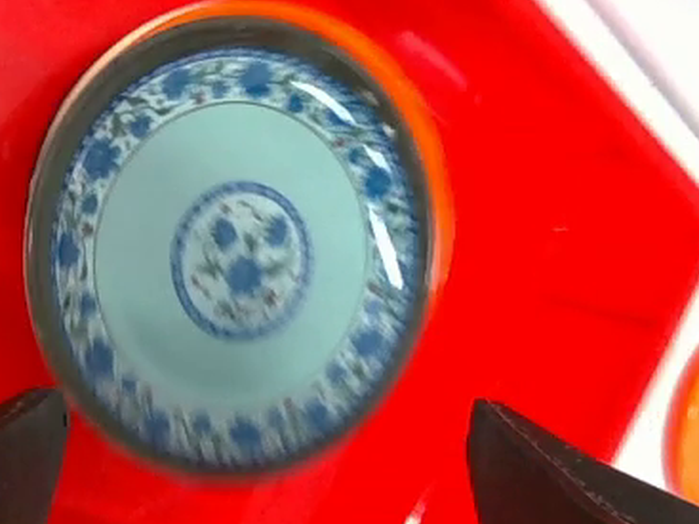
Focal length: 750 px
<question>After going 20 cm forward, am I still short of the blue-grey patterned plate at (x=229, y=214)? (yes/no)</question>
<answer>no</answer>
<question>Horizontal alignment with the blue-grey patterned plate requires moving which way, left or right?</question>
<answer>left</answer>
